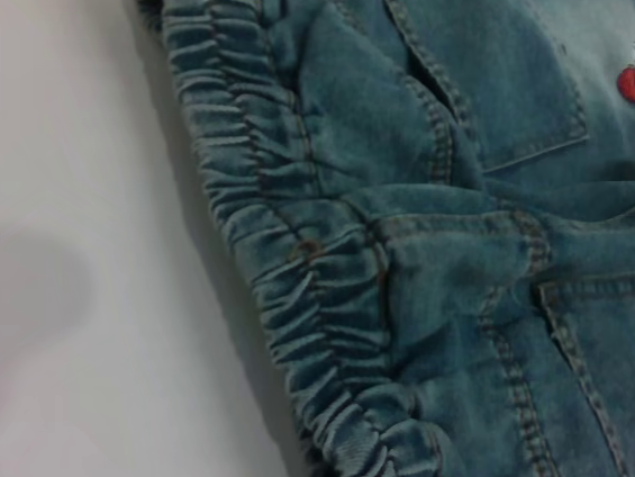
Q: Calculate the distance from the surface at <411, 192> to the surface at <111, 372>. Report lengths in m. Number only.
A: 0.128
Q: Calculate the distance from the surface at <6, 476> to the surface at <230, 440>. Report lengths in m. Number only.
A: 0.065
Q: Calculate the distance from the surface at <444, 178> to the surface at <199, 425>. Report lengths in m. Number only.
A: 0.142
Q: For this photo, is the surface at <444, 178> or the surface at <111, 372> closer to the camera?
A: surface at <111, 372>
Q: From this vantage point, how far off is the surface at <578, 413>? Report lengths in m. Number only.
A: 0.279
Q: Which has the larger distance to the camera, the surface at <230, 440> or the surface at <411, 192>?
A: surface at <411, 192>
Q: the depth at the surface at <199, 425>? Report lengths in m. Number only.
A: 0.217
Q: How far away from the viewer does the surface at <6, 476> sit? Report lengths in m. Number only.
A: 0.186
